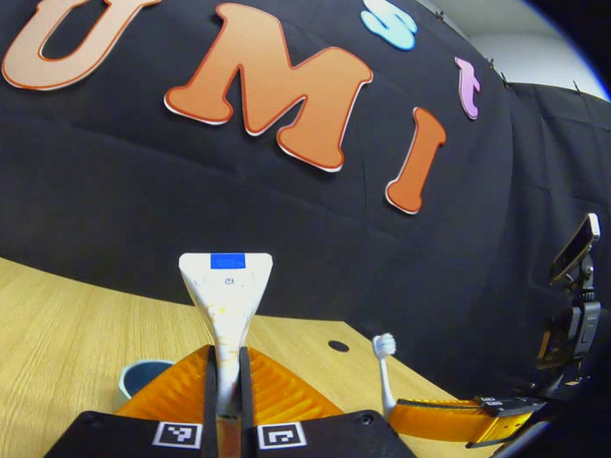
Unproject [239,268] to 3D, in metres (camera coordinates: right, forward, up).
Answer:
(-0.035, 0.144, -0.024)

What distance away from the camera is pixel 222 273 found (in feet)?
0.459

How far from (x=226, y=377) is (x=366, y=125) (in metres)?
0.652

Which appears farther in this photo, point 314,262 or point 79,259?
point 314,262

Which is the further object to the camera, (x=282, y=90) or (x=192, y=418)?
(x=282, y=90)

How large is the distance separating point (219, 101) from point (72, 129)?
29.1cm

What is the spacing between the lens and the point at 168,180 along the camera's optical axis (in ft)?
1.503

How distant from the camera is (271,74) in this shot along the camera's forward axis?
1.581 ft

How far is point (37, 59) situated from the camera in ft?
0.785

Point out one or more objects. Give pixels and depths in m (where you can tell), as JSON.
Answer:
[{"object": "toothpaste", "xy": [227, 292], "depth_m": 0.134}, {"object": "toothbrush", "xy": [384, 370]}]

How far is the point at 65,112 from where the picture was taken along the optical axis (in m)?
0.317

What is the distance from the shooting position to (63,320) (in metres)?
0.299

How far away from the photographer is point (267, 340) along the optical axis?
0.569 m

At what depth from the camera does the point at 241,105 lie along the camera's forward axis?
47.2 centimetres

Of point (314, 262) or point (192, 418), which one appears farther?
point (314, 262)

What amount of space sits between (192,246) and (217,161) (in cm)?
20.3

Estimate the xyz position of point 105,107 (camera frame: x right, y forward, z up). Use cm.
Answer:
(-34.3, 35.6, 26.1)

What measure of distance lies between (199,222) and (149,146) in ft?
0.656
